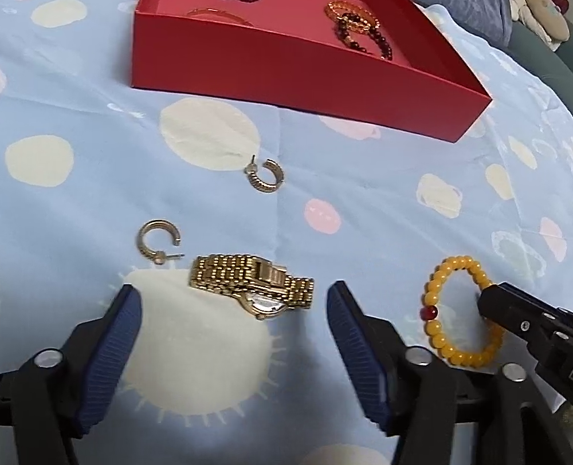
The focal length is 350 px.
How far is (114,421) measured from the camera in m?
0.10

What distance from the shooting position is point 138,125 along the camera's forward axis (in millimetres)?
157

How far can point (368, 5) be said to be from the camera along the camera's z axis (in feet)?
1.14

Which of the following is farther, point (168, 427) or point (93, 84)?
point (93, 84)

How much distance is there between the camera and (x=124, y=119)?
15.5 cm

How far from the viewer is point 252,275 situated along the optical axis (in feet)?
0.42

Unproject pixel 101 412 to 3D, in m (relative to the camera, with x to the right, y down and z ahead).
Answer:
(-0.043, 0.046, 0.070)

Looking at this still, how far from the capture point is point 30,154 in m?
0.13

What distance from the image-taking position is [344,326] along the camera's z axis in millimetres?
108

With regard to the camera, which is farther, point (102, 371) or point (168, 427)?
point (168, 427)

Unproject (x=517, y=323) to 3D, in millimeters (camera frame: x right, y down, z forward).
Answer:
(121, 49, 150)

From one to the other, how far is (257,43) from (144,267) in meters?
0.12

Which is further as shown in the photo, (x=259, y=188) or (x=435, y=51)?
(x=435, y=51)

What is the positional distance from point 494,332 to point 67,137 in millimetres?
250

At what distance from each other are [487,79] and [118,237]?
0.46 metres

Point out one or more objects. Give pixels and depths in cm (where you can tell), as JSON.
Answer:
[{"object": "yellow bead bracelet", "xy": [431, 310]}, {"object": "red box", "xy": [289, 81], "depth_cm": 18.0}, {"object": "gold watch", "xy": [251, 283], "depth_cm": 12.8}]

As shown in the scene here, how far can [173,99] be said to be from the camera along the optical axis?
0.17 meters

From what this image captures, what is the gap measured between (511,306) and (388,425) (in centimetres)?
12.6
